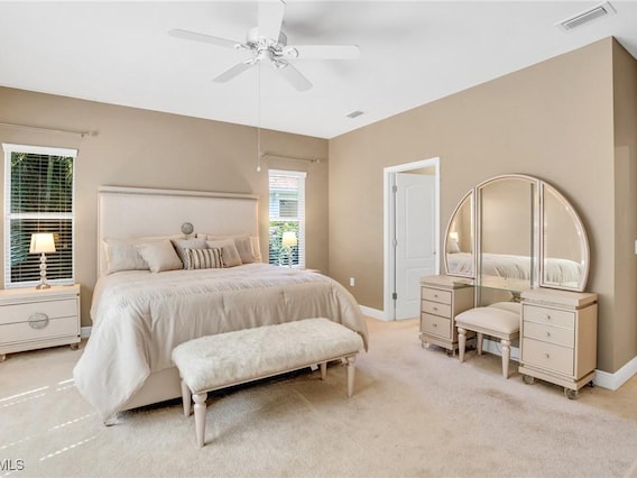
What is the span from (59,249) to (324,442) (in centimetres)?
363

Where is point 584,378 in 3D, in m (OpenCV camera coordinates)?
(2.04, 1.07, 2.83)

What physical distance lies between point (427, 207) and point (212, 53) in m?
3.48

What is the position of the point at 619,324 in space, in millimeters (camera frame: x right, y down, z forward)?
(2448, 699, 3013)

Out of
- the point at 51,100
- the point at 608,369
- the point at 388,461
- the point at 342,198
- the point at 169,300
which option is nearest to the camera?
the point at 388,461

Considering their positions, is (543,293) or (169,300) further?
(543,293)

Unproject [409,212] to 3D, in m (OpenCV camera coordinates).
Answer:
(1.26, -0.37, 5.02)

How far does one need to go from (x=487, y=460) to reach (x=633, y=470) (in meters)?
1.57

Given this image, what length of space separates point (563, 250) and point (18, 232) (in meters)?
5.37

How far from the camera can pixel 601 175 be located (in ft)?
9.68

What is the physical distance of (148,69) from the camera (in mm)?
3287

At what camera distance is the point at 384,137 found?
16.2 feet

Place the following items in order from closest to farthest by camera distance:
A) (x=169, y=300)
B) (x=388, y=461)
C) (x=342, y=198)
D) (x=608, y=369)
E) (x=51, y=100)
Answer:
(x=388, y=461) < (x=169, y=300) < (x=608, y=369) < (x=51, y=100) < (x=342, y=198)

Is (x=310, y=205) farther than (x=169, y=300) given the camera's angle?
Yes

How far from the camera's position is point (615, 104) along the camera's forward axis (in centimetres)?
292

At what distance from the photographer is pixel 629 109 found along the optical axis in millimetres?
3133

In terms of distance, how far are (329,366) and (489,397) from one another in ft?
4.32

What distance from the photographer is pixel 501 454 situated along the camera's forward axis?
2.07 m

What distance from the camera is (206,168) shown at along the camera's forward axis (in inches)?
191

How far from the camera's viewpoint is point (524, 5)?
2448 mm

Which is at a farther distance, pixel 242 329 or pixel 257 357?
pixel 242 329

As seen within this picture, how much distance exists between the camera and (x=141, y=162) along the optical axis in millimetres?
4381

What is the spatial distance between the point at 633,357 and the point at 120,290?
431 centimetres
